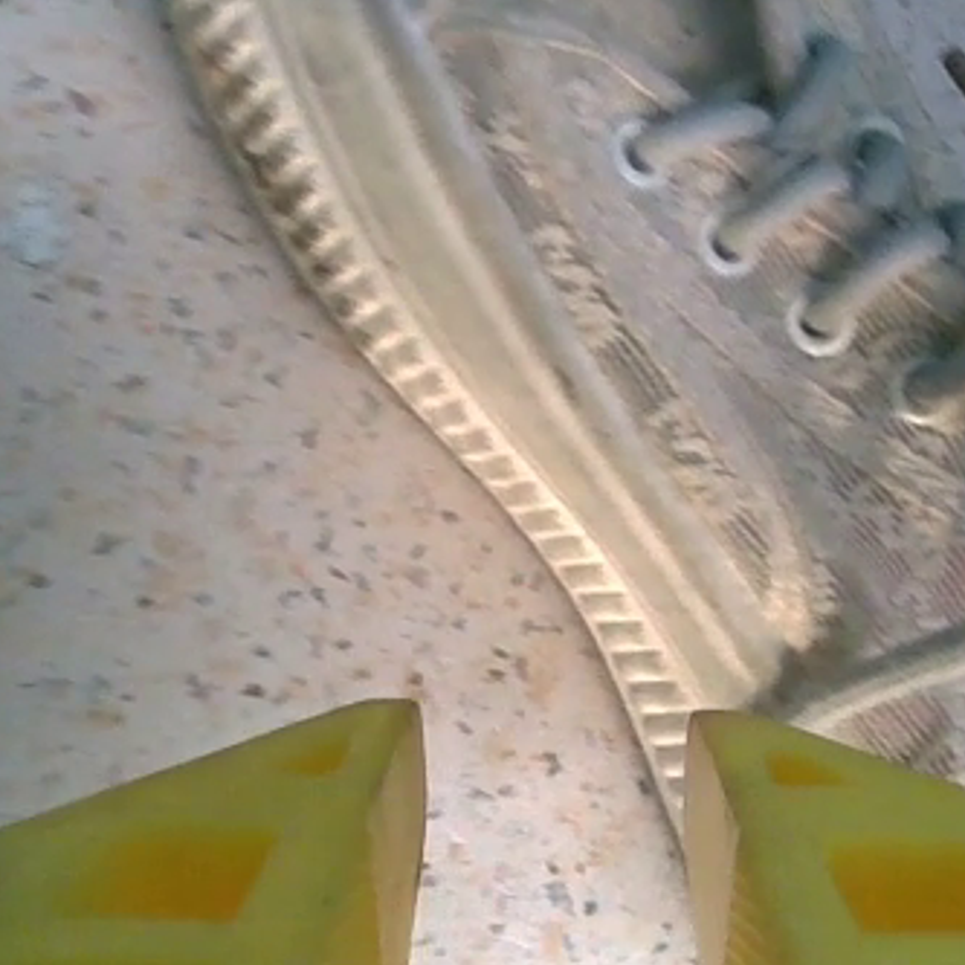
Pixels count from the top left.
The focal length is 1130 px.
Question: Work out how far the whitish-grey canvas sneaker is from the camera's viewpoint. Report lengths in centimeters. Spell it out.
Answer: Thirteen centimetres

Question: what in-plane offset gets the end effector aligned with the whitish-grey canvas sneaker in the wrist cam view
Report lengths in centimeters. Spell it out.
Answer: Right: zero centimetres; up: four centimetres

